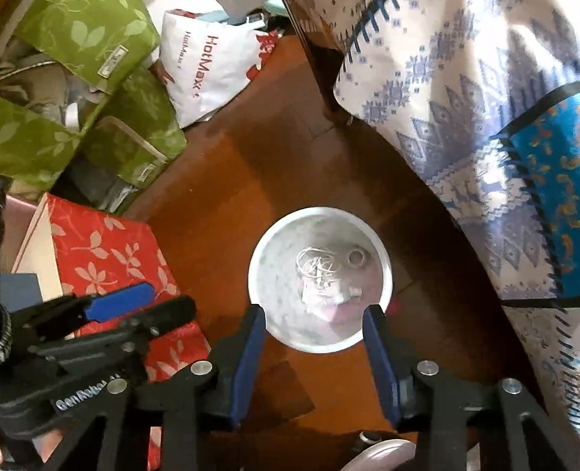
How far does the camera sit from point (371, 185)? Answer in a sentence.
Answer: The photo places point (371, 185) at a depth of 549 mm.
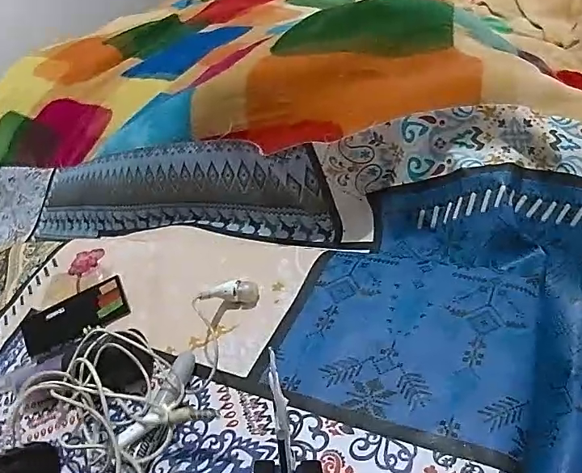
How far does the camera sit from point (473, 283)? Answer in a sentence.
Answer: The photo places point (473, 283) at a depth of 241 mm.
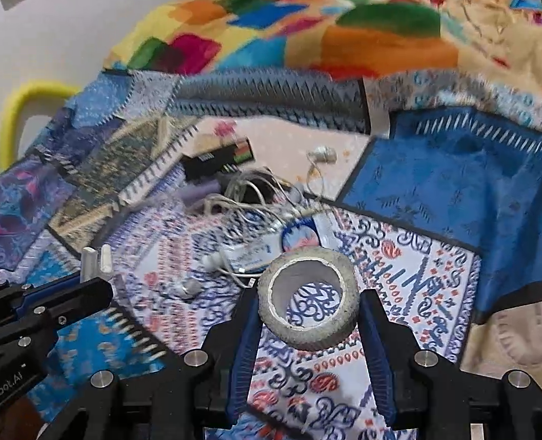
How far does the camera sit from point (223, 308)? Answer in a sentence.
Answer: The photo places point (223, 308) at a depth of 226 mm.
